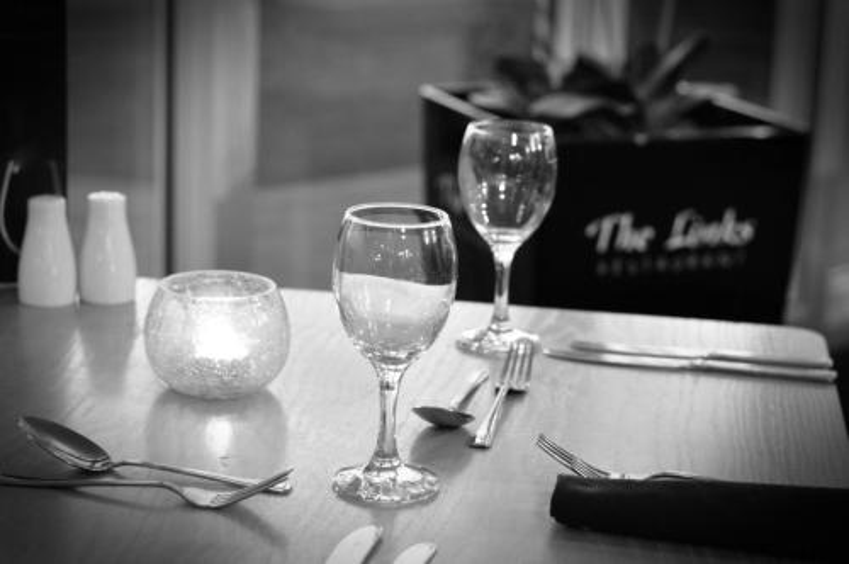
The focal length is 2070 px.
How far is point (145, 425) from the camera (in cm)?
125.5
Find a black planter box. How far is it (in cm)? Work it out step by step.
Position in the image: (644, 214)
Endpoints: (427, 201), (793, 225)
Size in pixels = sqrt((793 - 427)**2 + (225 - 201)**2) = 367 px
Real size ~ 41.9 cm
Depth = focal length * real size / size in pixels = 2070 * 41.9 / 367 = 236.3 cm
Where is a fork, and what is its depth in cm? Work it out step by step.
Position in the image: (595, 469)
Endpoints: (537, 445), (707, 478)
Size in pixels = sqrt((707 - 537)**2 + (478 - 445)**2) = 173 px
Real size ~ 10.1 cm
Depth = focal length * real size / size in pixels = 2070 * 10.1 / 173 = 120.8 cm
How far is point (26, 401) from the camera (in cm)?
129.3
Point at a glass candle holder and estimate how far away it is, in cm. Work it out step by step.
Position in the image: (216, 333)
Endpoints: (145, 332), (287, 333)
Size in pixels = sqrt((287 - 145)**2 + (333 - 332)**2) = 142 px
Real size ~ 9.0 cm
Depth = focal length * real size / size in pixels = 2070 * 9.0 / 142 = 131.2 cm
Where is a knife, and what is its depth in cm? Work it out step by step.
Position in the image: (693, 366)
Endpoints: (544, 352), (836, 376)
Size in pixels = sqrt((836 - 544)**2 + (376 - 352)**2) = 293 px
Real size ~ 20.2 cm
Depth = focal length * real size / size in pixels = 2070 * 20.2 / 293 = 142.7 cm
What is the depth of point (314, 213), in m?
3.182
